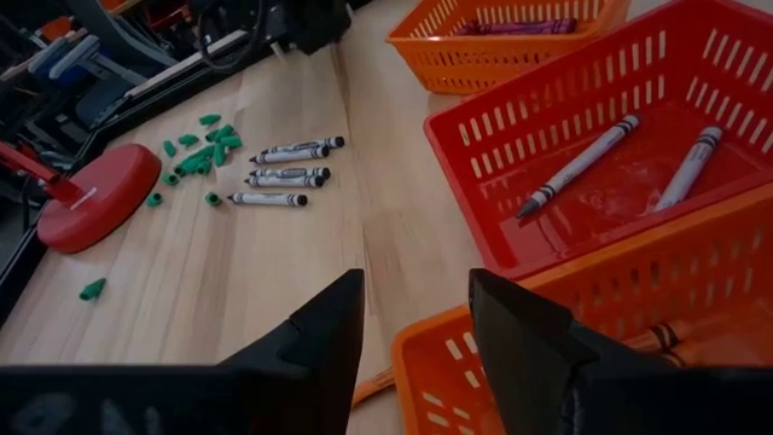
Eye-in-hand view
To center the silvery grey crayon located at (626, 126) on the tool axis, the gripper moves 12 cm to the right and 3 cm up.
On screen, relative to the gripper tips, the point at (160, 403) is lower.
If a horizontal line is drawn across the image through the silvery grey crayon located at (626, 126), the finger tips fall below it.
